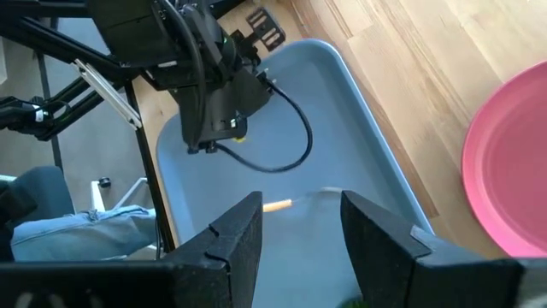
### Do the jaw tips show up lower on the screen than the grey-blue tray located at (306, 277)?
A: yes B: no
B

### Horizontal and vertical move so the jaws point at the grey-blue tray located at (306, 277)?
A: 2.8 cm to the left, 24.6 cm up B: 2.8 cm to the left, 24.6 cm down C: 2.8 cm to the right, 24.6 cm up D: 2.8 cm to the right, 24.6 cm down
D

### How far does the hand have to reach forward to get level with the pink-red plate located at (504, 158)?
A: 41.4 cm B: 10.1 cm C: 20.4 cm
C

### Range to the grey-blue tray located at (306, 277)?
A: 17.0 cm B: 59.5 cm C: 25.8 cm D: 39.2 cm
D

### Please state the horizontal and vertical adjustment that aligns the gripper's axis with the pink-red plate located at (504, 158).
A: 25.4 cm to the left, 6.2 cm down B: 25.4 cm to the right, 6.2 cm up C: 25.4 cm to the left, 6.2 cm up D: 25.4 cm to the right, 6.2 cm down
D

